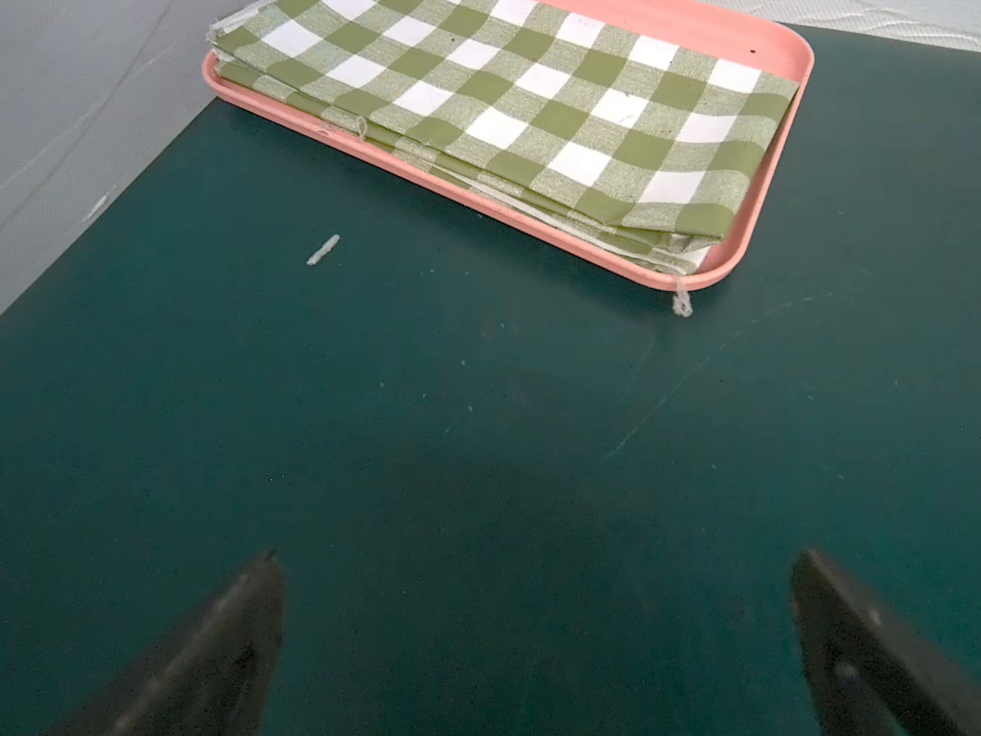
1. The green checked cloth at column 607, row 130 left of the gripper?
nope
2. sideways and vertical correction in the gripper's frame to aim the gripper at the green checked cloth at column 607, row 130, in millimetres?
Move 34 millimetres right and 47 millimetres up.
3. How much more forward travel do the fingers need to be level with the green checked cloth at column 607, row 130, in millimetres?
Around 189 millimetres forward.
